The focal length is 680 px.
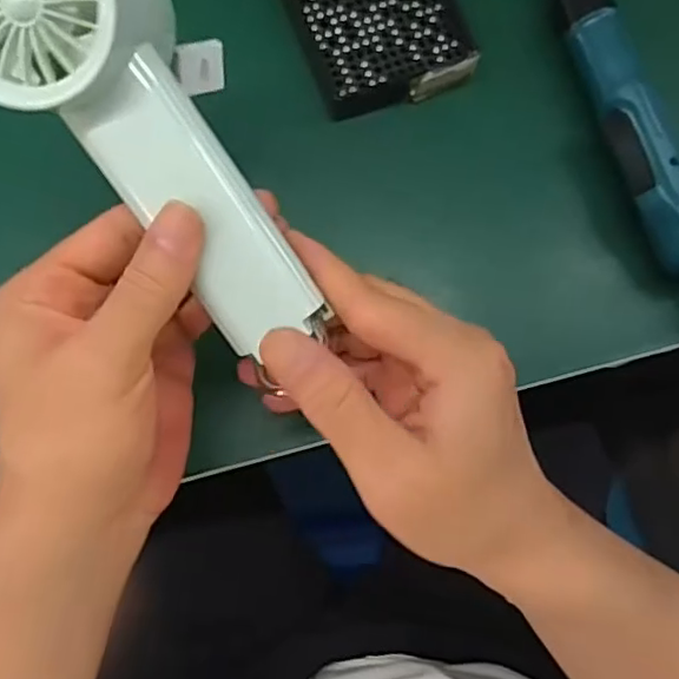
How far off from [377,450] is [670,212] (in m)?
0.23

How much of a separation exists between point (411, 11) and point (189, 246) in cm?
23.4

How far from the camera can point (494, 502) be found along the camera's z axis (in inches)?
9.54

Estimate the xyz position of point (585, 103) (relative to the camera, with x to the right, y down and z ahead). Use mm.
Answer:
(142, -136, 384)

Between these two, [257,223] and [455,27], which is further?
[455,27]

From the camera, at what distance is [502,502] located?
243 mm

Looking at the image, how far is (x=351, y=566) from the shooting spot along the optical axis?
504 millimetres

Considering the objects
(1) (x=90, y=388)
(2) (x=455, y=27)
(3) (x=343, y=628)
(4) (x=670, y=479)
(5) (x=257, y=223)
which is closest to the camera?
(1) (x=90, y=388)

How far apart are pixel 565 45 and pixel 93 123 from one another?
277 mm

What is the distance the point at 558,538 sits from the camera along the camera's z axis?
0.880 ft

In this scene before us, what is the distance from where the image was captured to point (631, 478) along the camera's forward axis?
94.4 centimetres

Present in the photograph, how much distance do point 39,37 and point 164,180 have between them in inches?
2.25

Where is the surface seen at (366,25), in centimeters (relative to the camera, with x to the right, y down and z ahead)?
(1.5, -17.9, 38.7)

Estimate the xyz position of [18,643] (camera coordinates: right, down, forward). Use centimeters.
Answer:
(-11.7, 11.1, 25.5)

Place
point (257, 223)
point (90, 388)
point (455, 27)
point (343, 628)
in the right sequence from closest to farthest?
point (90, 388) < point (257, 223) < point (455, 27) < point (343, 628)

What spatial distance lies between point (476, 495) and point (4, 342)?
172mm

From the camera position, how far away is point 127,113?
238 mm

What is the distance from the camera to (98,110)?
0.24 meters

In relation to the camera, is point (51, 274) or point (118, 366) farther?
point (51, 274)

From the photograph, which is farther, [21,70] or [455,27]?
[455,27]

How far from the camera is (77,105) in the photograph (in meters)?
0.24

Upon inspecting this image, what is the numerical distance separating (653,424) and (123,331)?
84.0 centimetres

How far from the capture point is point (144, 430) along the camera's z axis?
0.24 metres
